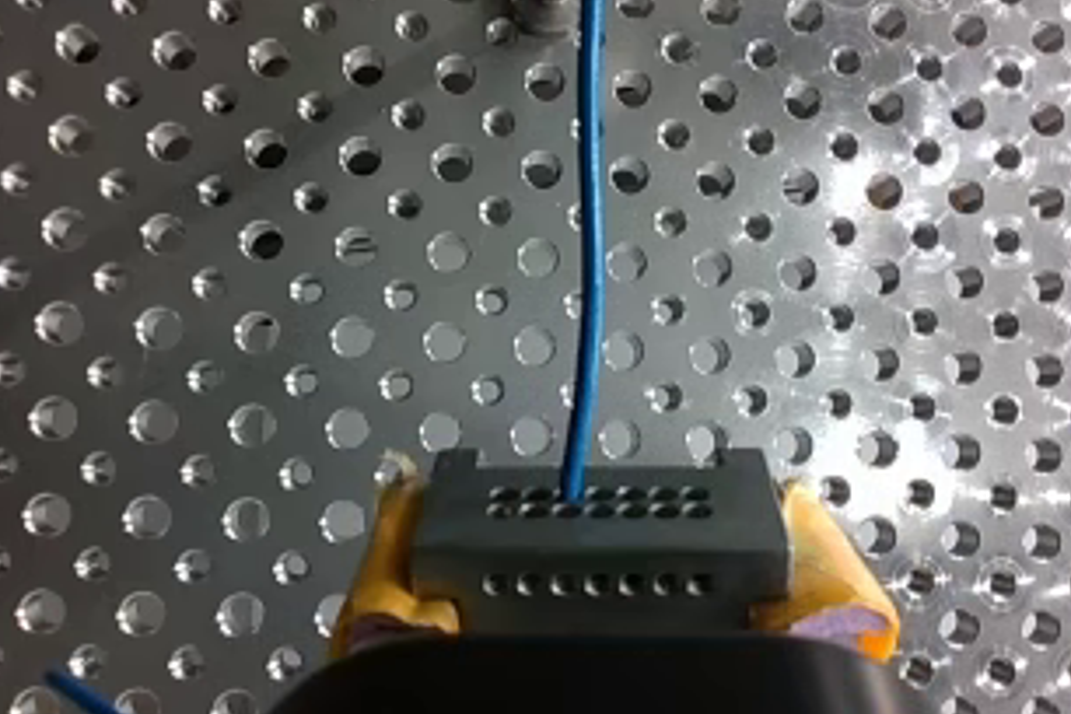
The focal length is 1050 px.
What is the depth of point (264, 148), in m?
0.235
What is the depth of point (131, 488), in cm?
22.3
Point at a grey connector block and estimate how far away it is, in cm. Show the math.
Pixel: (652, 561)
Endpoints: (414, 545), (785, 541)
Apparent size = √((785 - 414)² + (545 - 541)²) = 371 px
Physical size ≈ 4.1 cm
Distance = focal length × physical size / apparent size = 1050 × 4.1 / 371 = 11.6 cm
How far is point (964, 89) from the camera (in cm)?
25.1
